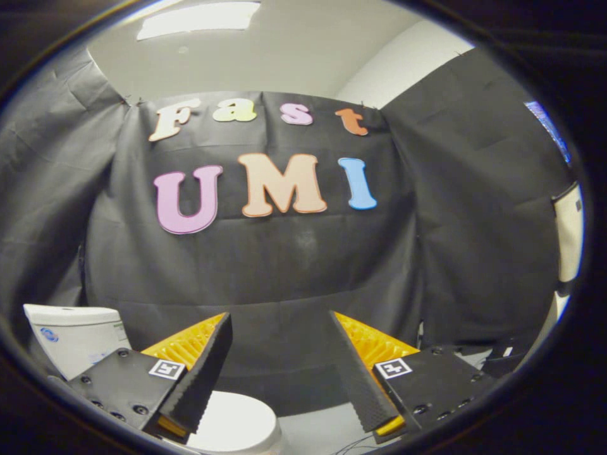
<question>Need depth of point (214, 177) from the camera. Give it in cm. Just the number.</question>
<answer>74.6</answer>
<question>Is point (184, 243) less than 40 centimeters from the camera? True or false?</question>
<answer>false</answer>
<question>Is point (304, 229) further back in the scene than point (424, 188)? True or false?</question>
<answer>false</answer>
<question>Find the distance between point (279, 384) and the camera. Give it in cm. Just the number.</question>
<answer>57.6</answer>
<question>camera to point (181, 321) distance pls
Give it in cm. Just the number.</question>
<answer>57.4</answer>
